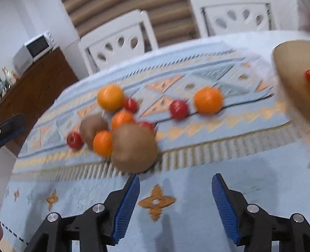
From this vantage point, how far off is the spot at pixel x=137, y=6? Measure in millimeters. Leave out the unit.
1374
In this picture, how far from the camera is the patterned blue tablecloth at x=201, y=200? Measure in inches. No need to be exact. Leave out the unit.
6
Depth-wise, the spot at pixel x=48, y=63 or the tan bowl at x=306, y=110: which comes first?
tan bowl at x=306, y=110
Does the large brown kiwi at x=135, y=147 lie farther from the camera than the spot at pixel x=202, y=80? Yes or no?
no
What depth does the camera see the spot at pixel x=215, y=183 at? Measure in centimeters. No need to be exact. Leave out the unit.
11
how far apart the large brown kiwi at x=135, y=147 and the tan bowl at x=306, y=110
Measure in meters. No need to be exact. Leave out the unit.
0.20
